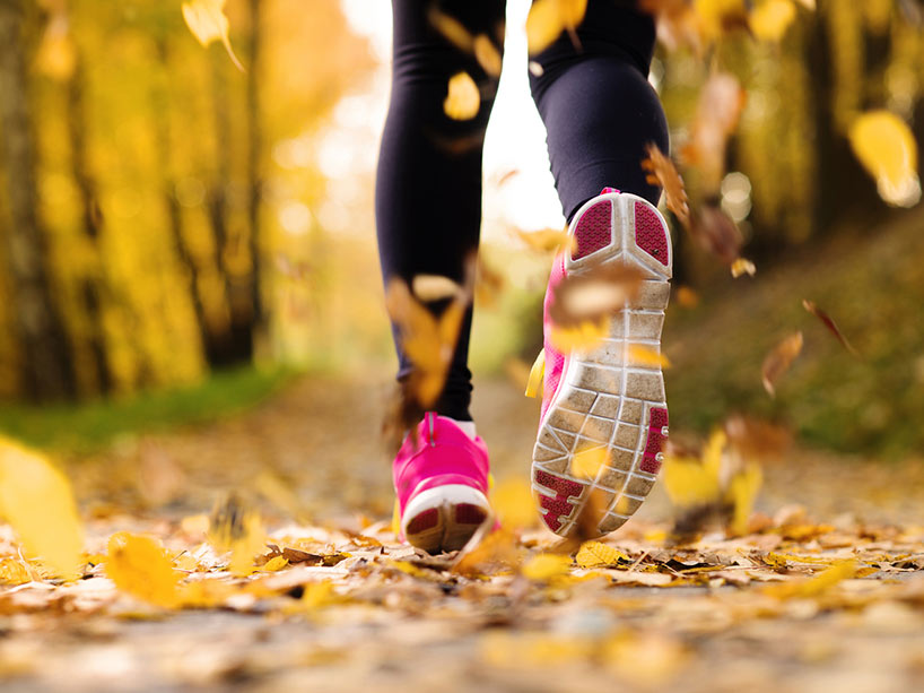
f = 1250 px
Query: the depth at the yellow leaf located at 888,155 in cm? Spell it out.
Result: Eighty-eight centimetres.
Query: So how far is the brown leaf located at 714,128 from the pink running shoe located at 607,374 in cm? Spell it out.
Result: Nineteen centimetres.
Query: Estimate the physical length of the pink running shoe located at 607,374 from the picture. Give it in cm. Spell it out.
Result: Twenty-four centimetres.
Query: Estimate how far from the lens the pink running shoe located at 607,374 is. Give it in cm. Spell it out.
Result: Eighty-seven centimetres.
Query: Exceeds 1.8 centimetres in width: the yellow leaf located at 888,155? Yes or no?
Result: Yes.
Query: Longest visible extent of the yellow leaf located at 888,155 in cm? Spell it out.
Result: Seven centimetres.
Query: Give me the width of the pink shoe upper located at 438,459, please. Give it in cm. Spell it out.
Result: Seven centimetres.
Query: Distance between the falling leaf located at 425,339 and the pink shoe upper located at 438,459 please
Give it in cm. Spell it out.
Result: Nine centimetres.
